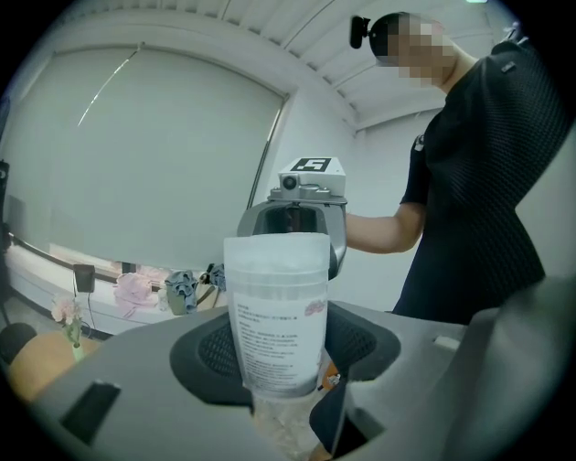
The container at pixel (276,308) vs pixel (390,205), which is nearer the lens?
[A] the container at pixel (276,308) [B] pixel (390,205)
[A]
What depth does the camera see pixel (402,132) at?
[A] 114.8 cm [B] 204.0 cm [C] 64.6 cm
[A]
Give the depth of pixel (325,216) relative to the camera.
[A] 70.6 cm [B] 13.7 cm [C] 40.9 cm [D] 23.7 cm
[B]
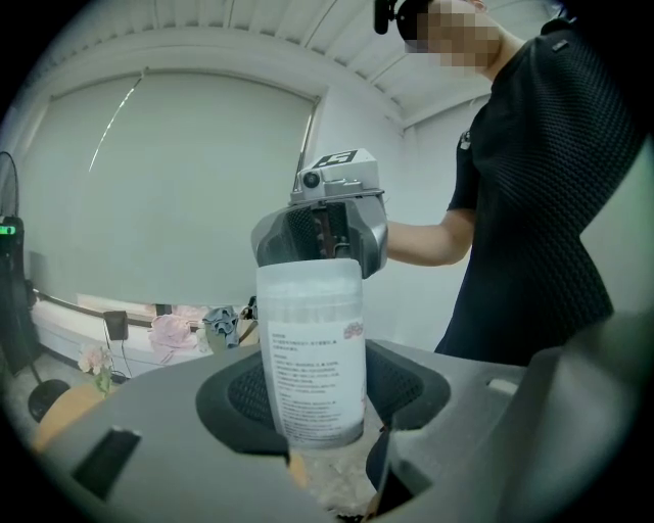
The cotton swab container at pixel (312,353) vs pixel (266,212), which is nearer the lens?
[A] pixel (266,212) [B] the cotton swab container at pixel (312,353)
[B]
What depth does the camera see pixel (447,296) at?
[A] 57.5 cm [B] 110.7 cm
[B]
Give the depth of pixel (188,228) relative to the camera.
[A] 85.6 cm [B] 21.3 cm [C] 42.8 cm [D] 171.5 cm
[A]
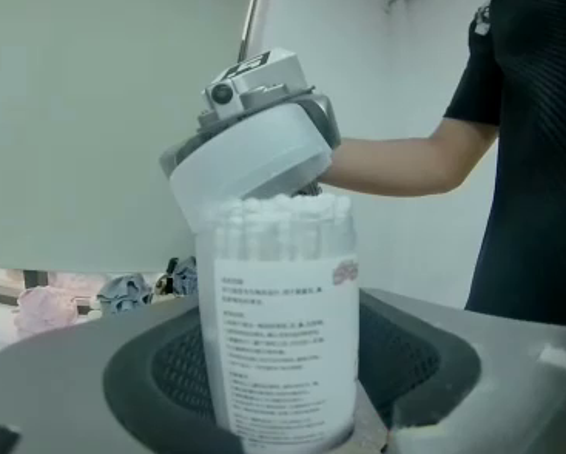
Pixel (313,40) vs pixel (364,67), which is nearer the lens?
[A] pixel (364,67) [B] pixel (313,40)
[B]
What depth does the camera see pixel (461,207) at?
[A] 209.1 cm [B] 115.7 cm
[B]
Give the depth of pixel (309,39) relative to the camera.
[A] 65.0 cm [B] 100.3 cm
[B]
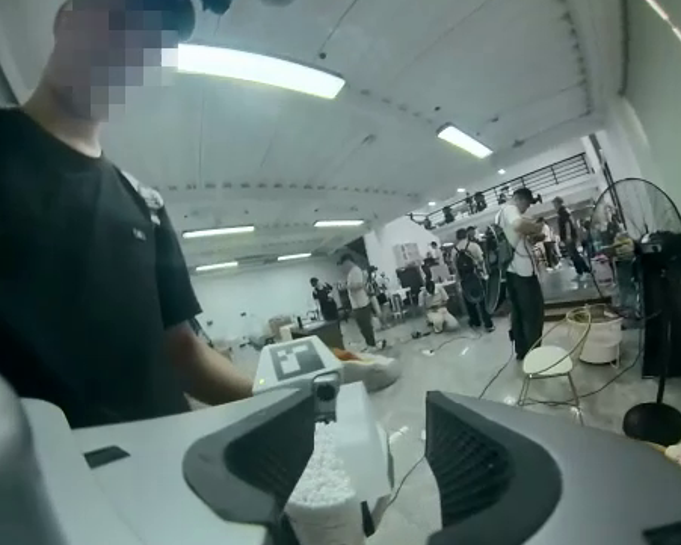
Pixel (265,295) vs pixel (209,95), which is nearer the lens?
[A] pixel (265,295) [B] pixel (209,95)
[B]
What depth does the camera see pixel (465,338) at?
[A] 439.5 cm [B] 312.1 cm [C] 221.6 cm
[B]
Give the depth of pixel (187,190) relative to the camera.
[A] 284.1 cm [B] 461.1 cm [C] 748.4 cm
[A]
